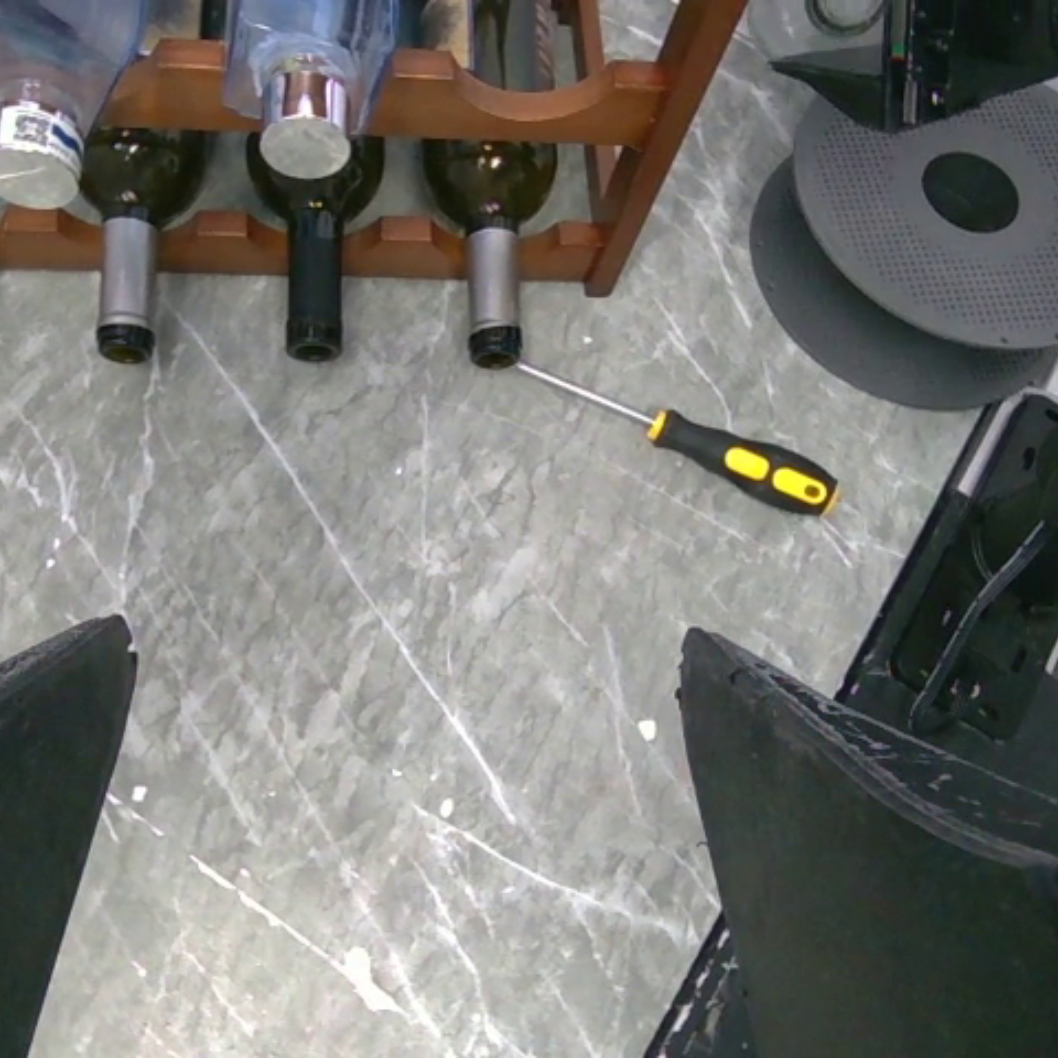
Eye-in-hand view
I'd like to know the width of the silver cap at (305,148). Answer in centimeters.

Approximately 3.1 centimeters.

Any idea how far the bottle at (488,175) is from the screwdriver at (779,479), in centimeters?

Around 21.9 centimeters, point to point.

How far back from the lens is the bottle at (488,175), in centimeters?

49.5 centimeters, roughly.

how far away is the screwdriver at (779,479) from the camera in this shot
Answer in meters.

Around 0.492 meters.

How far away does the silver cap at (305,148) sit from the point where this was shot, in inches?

Close to 14.2 inches.

